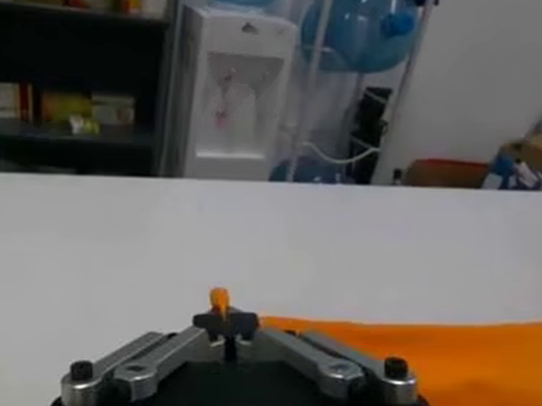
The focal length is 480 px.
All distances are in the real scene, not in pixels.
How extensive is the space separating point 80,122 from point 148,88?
0.315 meters

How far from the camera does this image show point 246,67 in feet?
4.697

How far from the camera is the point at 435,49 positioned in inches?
80.73

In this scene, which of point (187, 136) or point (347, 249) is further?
point (187, 136)

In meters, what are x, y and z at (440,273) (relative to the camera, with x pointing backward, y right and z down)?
(-0.430, 0.142, 0.061)

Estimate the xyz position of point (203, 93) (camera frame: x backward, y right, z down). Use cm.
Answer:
(-141.7, -20.7, -33.0)

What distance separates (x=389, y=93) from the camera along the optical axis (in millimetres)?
1901

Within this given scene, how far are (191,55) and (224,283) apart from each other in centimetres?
119.7

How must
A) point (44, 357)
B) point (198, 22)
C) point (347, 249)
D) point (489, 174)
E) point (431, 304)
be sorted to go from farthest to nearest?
point (489, 174) > point (198, 22) > point (347, 249) > point (431, 304) > point (44, 357)

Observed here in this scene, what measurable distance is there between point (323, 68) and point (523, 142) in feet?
3.543

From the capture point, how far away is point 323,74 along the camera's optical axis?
6.369ft

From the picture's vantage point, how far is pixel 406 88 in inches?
65.68

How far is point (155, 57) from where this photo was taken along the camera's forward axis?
1.646 meters

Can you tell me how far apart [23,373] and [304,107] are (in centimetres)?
148.7

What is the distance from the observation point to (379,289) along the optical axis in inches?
15.22

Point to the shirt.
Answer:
[500,367]

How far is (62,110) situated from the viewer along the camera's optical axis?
1.538 m

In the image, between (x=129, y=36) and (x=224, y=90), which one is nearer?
(x=224, y=90)
